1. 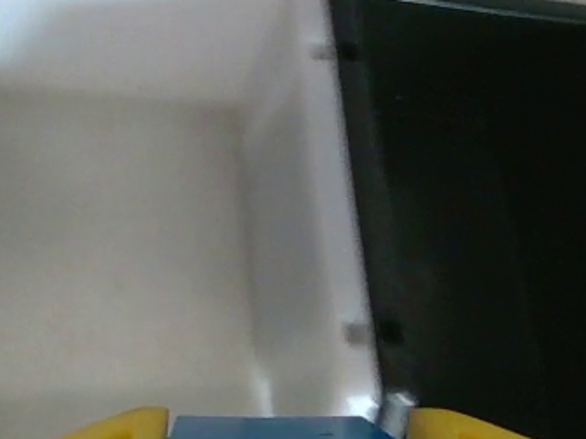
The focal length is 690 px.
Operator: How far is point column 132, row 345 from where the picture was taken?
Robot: 24.2 cm
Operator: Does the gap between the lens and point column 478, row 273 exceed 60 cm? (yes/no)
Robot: No
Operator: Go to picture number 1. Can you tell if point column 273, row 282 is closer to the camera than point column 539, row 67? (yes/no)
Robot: Yes
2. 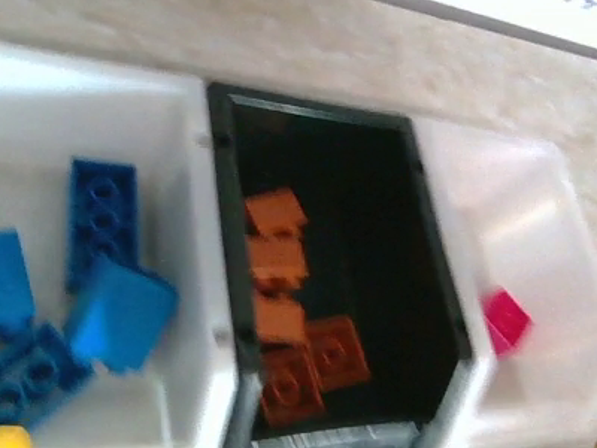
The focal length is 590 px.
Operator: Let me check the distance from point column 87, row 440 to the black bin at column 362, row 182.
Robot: 19.9 cm
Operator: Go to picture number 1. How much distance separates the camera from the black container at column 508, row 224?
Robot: 30.6 cm
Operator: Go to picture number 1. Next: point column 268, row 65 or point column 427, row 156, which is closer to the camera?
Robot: Point column 268, row 65
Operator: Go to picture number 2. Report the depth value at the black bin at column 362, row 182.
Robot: 34.7 cm
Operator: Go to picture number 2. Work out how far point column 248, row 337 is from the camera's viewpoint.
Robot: 22.9 cm
